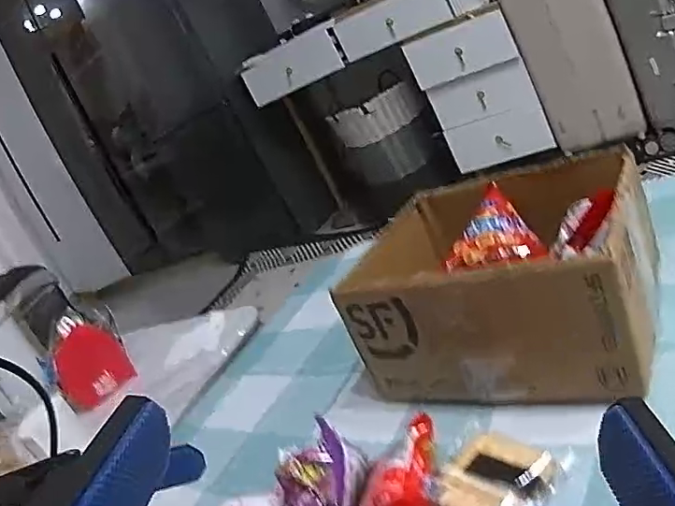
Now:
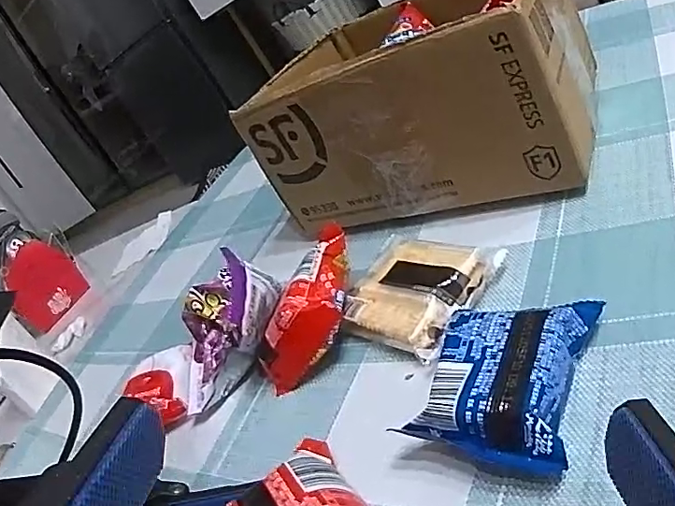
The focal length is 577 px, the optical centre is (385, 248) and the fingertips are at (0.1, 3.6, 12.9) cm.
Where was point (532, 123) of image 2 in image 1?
[608, 347]
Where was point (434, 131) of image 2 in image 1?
[520, 339]
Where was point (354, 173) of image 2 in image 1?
[442, 361]
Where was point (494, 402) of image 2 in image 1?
out of view
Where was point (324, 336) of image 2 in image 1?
out of view
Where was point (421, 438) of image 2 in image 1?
out of view
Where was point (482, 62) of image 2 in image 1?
[574, 293]
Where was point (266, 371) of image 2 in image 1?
out of view
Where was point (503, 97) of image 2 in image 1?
[586, 322]
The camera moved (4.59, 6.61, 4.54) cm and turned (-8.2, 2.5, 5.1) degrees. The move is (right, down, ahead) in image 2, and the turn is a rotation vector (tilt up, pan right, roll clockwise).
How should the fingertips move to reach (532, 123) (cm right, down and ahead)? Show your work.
Match in image 1: (608, 347)
Lens distortion: too large to triangulate
Depth ≈ 29.2 cm
Right of the camera ≈ 7.7 cm
Down from the camera ≈ -6.6 cm
Offset = (right, down, depth) − fingertips = (7.7, -6.6, 29.2) − (0.1, 3.6, 12.9) = (7.6, -10.2, 16.3) cm
Between the fingers? no
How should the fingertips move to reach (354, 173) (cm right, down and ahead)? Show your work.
Match in image 1: (442, 361)
Lens distortion: small
Corrected for the turn = (442, 361) rotated by (8.2, -2.5, -5.1) degrees = (422, 273)
Shift in y = 273 − 173 = 100 px
Pixels from centre = 273 − 248 = 25 px
Depth = (focal length × move down − pixels from centre × move ahead) / shift = (577 × 6.61 − 25 × 4.54) / 100 = (3813.97 − 113.5) / 100 = 3700.47 / 100 = 37.0 cm
Right of the camera = (x − centre x) × depth / focal length = (354 − 385) × 37.0 / 577 = -2.0 cm
Down from the camera = (y − centre y) × depth / focal length = (173 − 248) × 37.0 / 577 = -4.8 cm
Offset = (right, down, depth) − fingertips = (-2.0, -4.8, 37.0) − (0.1, 3.6, 12.9) = (-2.1, -8.4, 24.1) cm
Between the fingers? no
